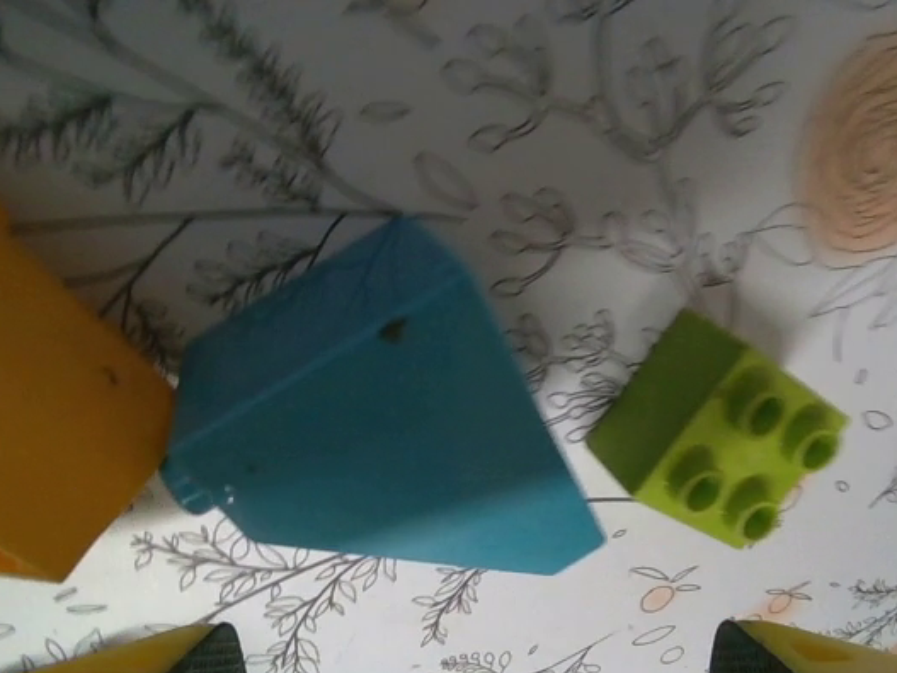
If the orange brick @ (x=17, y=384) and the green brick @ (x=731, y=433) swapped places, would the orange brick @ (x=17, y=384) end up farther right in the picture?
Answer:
Yes.
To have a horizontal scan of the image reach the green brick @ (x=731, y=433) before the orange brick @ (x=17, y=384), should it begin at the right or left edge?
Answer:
Right.
